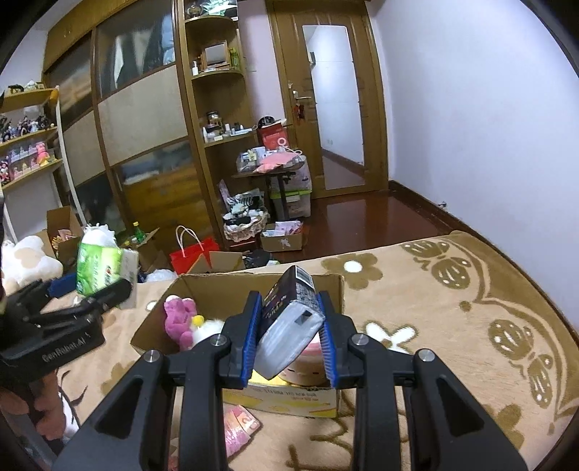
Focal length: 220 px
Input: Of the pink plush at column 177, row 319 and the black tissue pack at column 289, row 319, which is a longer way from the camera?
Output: the pink plush
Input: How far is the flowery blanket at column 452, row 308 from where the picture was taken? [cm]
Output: about 27.6 cm
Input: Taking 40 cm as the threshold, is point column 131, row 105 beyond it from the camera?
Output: yes
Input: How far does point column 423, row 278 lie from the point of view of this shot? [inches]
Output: about 14.0 in
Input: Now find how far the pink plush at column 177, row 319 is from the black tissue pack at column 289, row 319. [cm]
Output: about 23.5 cm
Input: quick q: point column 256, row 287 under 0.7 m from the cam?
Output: yes
